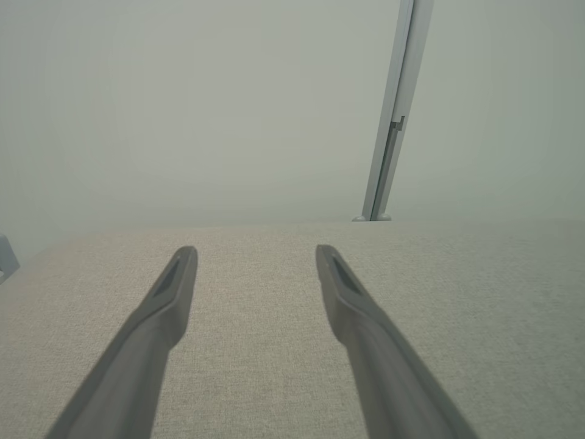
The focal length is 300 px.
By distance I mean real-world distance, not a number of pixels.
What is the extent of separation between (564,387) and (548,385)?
0.54 inches

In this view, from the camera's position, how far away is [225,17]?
1.930ft

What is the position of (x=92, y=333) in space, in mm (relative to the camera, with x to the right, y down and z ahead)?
(-195, 112, 266)

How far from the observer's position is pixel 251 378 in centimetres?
23.8

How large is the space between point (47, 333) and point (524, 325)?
483 millimetres

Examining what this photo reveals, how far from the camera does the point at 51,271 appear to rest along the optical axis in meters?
0.356

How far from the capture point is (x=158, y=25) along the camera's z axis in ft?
1.862

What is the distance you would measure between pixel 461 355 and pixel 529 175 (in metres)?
0.835

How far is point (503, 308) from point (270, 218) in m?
0.545

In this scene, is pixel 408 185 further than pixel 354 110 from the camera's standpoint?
Yes

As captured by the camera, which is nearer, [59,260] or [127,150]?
[59,260]

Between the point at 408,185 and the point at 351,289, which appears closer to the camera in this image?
the point at 351,289

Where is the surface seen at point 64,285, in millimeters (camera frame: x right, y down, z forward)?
(-278, 81, 331)

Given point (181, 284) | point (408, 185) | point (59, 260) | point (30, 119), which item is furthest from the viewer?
point (408, 185)

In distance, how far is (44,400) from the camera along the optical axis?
205mm

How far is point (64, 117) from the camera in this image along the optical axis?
0.592m

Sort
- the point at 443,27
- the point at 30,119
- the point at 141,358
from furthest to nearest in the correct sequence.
1. the point at 443,27
2. the point at 30,119
3. the point at 141,358

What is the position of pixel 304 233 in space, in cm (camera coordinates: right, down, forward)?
(1.8, 2.2, 46.8)

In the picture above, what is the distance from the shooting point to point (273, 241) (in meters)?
0.442

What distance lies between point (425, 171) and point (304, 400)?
0.745m

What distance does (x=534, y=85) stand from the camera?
0.775 metres

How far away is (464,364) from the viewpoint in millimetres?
267

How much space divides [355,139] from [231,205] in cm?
34.5
